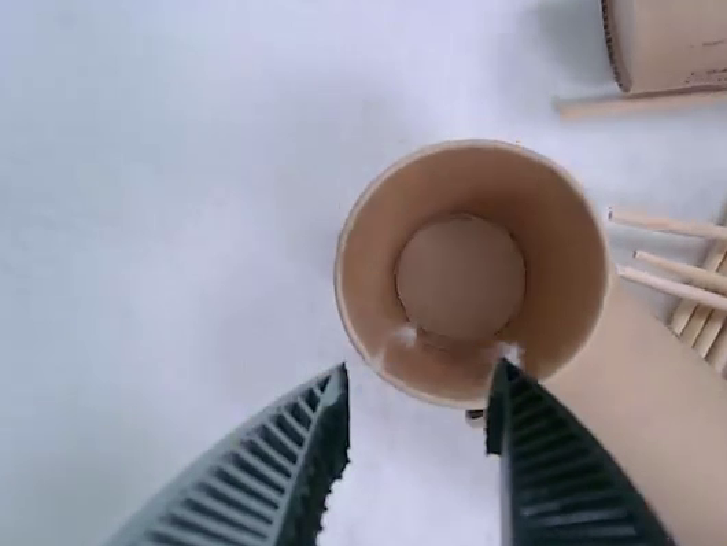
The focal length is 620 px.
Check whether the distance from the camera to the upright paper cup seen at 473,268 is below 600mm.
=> Yes.
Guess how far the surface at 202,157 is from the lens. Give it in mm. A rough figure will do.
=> 245
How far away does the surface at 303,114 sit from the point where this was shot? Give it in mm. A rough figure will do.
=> 241
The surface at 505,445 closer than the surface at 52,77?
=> Yes.
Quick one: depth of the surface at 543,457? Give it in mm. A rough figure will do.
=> 105
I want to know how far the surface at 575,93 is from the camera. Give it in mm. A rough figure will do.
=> 233
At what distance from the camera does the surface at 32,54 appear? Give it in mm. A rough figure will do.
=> 246
